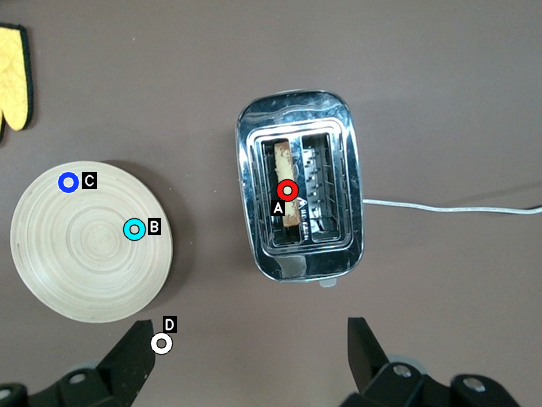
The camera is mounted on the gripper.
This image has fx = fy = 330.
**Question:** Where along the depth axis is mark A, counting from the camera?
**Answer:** 43.7 cm.

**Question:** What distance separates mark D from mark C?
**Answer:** 36.2 cm.

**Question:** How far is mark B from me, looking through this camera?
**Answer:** 60.0 cm.

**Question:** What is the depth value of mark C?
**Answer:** 59.7 cm.

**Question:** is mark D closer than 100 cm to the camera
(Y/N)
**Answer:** Y.

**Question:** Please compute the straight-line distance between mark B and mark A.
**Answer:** 32.5 cm.

